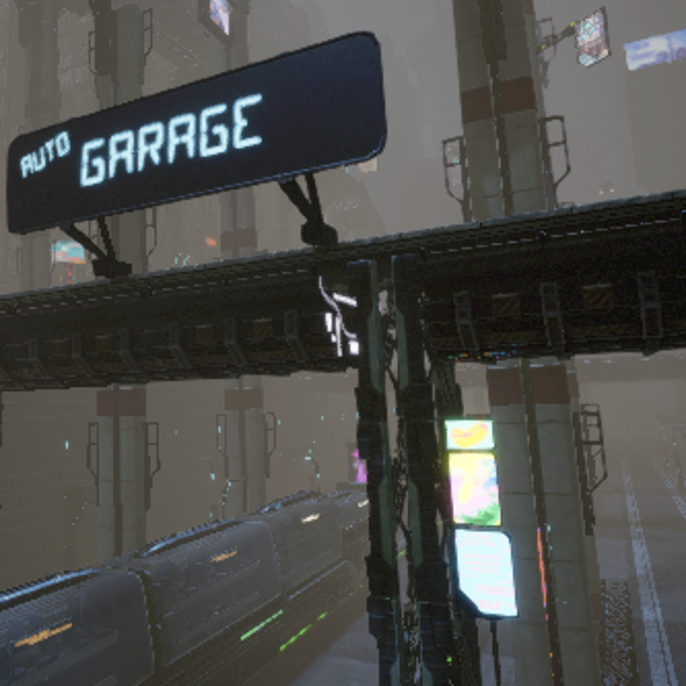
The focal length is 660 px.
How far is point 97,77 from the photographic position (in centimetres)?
2764

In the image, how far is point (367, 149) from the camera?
31.6 feet

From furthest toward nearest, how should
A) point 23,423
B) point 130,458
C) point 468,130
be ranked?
point 23,423 → point 130,458 → point 468,130

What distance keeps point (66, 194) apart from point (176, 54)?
52.2 meters

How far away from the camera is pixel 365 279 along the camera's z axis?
12479 mm

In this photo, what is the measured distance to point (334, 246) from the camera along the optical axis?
11.3m

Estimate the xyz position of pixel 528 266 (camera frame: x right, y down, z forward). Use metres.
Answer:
(2.86, -1.26, 10.99)

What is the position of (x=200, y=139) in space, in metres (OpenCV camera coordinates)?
(-2.42, -3.45, 10.66)

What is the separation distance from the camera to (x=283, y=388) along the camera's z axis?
68.9m

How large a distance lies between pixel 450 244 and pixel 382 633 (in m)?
6.87

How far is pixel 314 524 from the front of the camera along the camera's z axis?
32.2 meters

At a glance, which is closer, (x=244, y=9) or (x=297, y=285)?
(x=297, y=285)

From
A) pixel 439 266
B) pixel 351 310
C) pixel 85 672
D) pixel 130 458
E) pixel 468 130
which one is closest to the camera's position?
pixel 439 266

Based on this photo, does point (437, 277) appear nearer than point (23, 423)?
Yes

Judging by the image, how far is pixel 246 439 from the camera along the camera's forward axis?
35.8 m

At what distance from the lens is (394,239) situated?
1091 centimetres

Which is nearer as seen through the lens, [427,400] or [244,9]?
[427,400]

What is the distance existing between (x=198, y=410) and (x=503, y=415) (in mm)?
36932

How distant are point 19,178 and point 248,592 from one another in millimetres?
18858

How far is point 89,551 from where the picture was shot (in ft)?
134

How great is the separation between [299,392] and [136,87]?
160ft

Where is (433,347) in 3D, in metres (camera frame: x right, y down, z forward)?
(1.50, 0.03, 11.97)

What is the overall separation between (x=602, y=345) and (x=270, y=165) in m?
6.08
